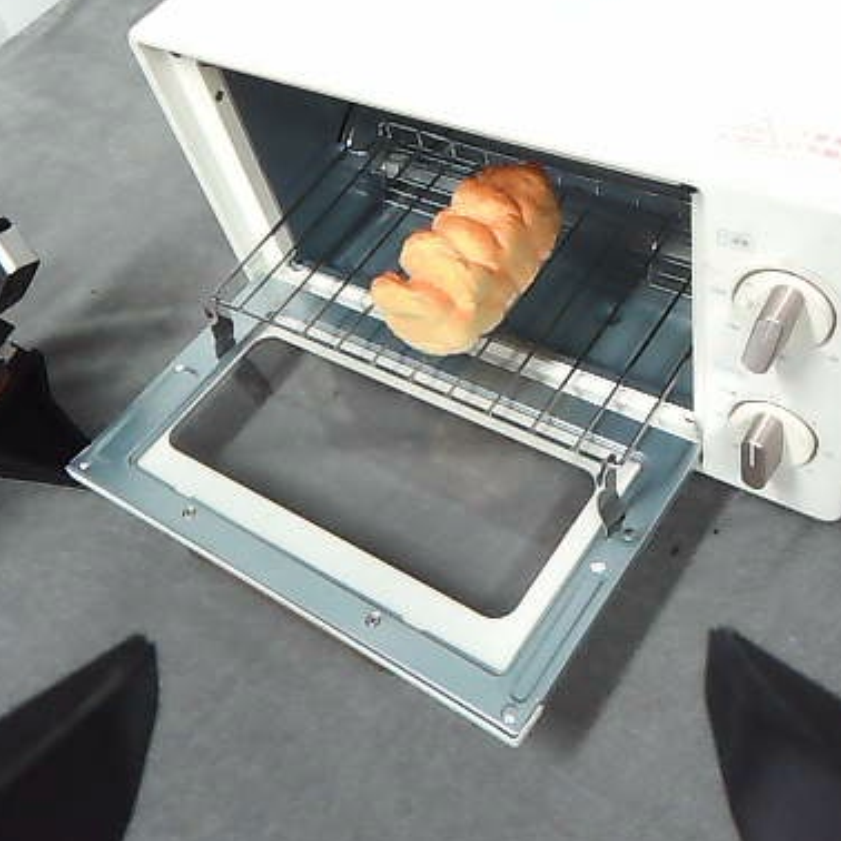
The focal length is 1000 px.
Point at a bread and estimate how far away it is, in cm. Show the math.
Location: (468, 256)
Opposite edges: (396, 338), (550, 184)
Size in the image = √((550 − 396)² + (338 − 184)²) = 218 px
True size ≈ 10.6 cm
Depth = focal length × true size / size in the image = 1000 × 10.6 / 218 = 48.6 cm
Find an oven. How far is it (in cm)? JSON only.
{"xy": [632, 27], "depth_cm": 39.6}
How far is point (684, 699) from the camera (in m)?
0.440
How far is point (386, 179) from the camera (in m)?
0.620
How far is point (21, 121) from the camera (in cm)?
83.9
